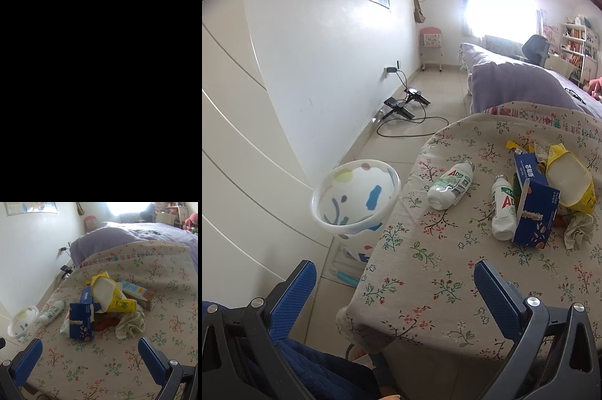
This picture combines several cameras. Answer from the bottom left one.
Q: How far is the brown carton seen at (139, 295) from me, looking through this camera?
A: The depth of the brown carton seen at (139, 295) is 24.6 centimeters.
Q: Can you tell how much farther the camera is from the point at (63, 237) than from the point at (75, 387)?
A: Along the optical axis, the point at (63, 237) is offset behind the point at (75, 387) by 106.3 centimeters.
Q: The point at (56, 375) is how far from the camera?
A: By my estimate, the point at (56, 375) is 15.9 centimeters from the camera.
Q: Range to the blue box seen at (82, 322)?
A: The camera's distance to the blue box seen at (82, 322) comes out to 21.1 centimeters.
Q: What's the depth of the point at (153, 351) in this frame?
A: In camera coordinates, the point at (153, 351) has a depth of 7.2 centimeters.
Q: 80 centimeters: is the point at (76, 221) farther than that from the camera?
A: yes
